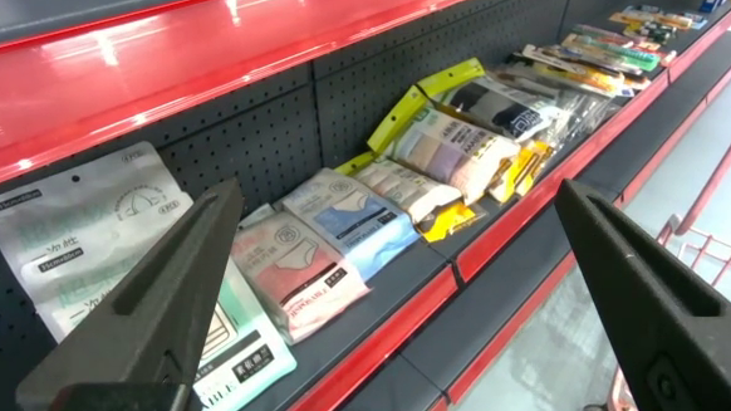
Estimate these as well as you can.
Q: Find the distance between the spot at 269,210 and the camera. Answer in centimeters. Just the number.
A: 68.6
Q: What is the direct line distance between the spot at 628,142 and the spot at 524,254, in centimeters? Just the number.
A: 72.4
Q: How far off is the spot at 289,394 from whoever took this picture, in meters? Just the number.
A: 0.471
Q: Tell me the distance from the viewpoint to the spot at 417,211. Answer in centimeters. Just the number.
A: 62.8
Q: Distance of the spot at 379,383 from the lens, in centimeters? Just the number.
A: 88.3
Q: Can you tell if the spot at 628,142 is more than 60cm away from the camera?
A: Yes.
